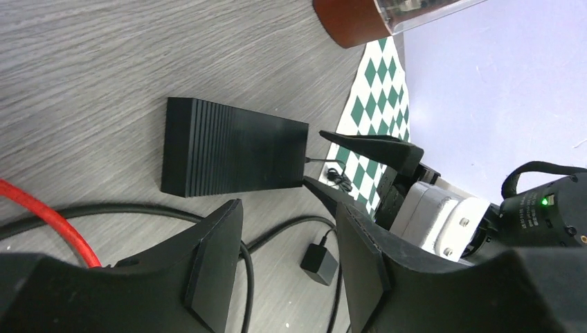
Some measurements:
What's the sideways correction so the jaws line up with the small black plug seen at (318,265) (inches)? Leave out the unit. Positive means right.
+1.4

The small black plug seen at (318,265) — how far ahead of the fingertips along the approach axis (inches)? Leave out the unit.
2.4

